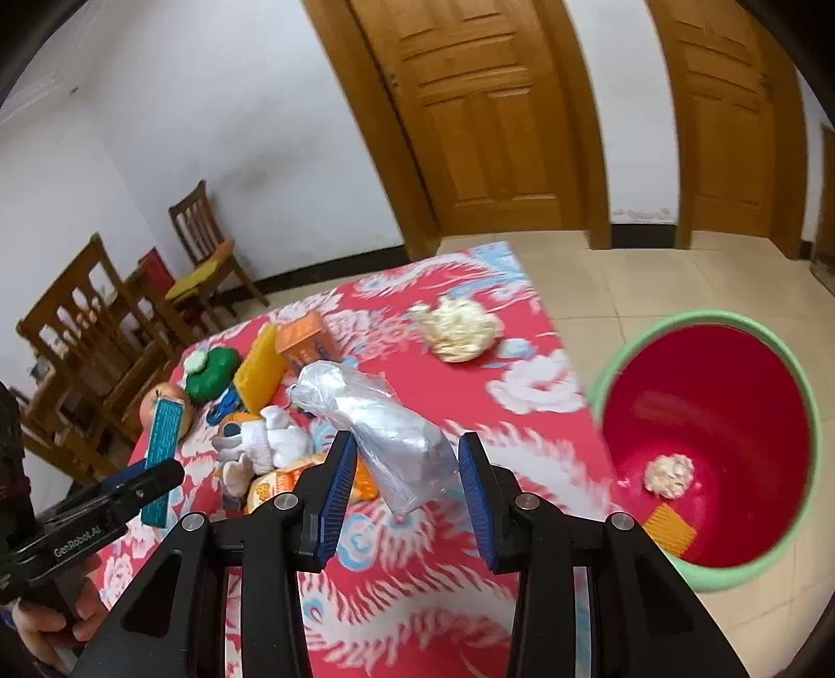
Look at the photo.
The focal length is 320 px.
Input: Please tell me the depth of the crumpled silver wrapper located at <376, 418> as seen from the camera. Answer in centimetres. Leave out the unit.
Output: 11.2
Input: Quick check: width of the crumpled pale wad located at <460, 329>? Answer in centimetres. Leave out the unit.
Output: 5.2
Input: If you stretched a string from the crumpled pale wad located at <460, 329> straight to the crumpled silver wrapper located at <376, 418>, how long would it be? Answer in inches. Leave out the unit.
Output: 5.5
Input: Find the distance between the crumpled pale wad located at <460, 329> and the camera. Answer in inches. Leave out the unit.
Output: 9.3
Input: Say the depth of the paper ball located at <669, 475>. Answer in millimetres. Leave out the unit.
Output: 303
